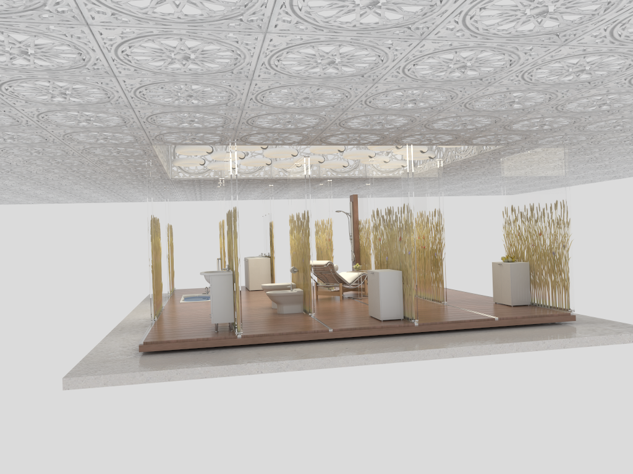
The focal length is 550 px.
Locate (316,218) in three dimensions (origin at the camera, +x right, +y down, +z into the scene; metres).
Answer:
(0.01, -0.47, 14.15)

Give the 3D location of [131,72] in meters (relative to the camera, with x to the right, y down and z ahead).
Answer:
(-1.65, -1.47, 4.88)

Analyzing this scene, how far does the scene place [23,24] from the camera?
376 cm

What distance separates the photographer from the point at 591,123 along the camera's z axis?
7977 mm

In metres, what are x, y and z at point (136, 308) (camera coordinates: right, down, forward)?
(-3.98, 1.58, 12.15)

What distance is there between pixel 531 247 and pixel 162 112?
20.6 feet

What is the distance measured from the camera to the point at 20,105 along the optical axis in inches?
231

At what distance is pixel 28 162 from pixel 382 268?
6612 mm

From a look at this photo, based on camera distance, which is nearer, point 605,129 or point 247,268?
point 605,129

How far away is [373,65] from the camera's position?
489 centimetres

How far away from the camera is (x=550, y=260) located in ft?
28.5

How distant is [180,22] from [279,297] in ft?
19.6

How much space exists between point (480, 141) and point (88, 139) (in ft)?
20.5

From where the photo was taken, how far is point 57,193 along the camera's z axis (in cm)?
1588

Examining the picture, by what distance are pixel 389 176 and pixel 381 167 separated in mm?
413

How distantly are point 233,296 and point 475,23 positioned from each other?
4907 millimetres

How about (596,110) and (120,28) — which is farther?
(596,110)

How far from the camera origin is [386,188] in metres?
8.75

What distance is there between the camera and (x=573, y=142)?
9617 millimetres

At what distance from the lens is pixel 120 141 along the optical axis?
8.14m

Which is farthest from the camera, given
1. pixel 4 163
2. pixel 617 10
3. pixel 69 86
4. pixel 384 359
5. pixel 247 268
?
pixel 247 268

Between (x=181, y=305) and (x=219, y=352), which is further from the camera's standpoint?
(x=181, y=305)

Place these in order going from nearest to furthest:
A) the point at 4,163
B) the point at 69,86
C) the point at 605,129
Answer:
the point at 69,86 → the point at 605,129 → the point at 4,163
